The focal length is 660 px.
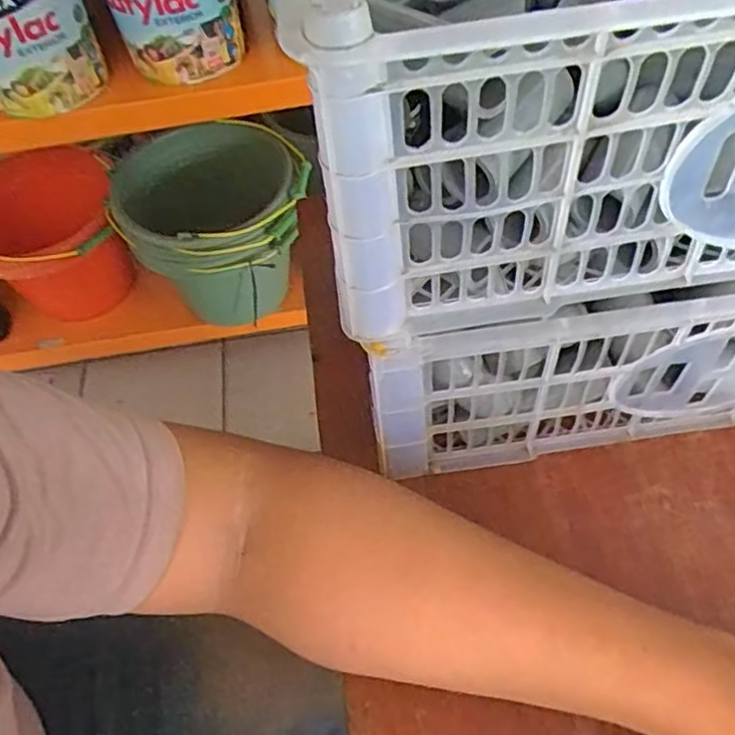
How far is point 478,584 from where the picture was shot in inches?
12.76

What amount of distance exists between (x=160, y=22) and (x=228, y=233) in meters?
0.28

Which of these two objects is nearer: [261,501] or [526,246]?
[526,246]

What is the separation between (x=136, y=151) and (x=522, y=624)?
104.1 cm

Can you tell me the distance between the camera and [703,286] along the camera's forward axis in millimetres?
319

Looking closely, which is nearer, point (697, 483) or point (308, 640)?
point (308, 640)

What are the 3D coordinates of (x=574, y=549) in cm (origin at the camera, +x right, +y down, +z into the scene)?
(12.4, 10.9, 39.9)

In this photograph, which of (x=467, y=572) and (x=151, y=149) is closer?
(x=467, y=572)

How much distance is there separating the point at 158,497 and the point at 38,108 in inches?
26.25

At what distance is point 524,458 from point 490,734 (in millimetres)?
163

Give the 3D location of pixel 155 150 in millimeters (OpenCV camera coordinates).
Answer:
(-354, -362, 1111)

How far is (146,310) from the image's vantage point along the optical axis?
1177mm

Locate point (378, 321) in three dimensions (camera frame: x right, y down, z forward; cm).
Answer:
(0.5, -2.1, 30.0)

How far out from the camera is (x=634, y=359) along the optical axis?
1.195ft

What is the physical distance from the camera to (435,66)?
0.678 ft

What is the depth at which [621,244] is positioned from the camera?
0.963 feet

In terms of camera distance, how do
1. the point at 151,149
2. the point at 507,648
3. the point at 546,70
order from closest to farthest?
the point at 546,70 < the point at 507,648 < the point at 151,149

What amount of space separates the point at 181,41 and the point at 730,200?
68.9 centimetres

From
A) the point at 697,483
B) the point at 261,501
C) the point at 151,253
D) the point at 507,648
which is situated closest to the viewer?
the point at 507,648

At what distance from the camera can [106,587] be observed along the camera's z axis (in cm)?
32.1

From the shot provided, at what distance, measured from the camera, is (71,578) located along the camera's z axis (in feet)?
1.02

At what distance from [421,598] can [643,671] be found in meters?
0.10

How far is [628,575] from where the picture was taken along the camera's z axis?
1.286 feet
